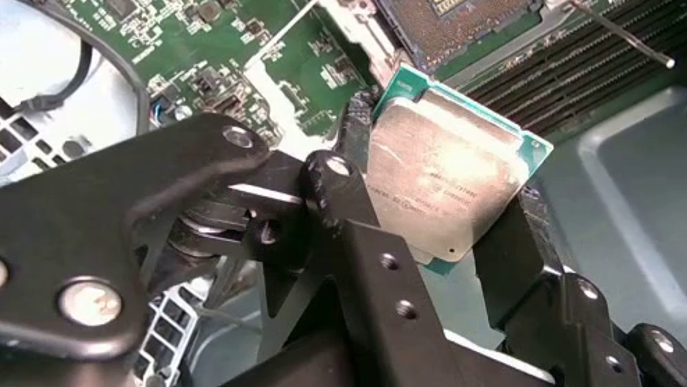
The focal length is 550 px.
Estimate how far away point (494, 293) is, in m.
0.137
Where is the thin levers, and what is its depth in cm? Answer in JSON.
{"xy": [622, 34], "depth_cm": 19.9}
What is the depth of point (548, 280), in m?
0.122
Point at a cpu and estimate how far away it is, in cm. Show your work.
Position in the image: (448, 187)
Endpoints: (370, 137), (501, 210)
Apparent span = √((501 − 370)² + (210 − 137)²) = 150 px
Real span ≈ 4.0 cm
Depth = focal length × real span / apparent span = 550 × 4.0 / 150 = 14.7 cm
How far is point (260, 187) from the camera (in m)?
0.113
